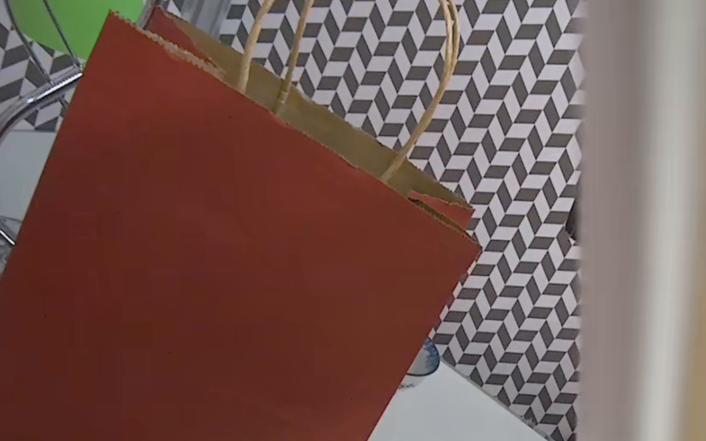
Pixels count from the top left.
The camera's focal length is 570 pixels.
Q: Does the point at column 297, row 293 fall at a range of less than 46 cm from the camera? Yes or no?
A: Yes.
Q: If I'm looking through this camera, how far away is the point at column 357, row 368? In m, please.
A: 0.370 m.
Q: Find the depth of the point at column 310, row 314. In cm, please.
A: 36.3 cm.
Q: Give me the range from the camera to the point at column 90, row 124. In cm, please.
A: 34.8 cm.
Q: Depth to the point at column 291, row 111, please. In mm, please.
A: 411 mm.
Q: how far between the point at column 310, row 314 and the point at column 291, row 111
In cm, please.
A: 12.4 cm.
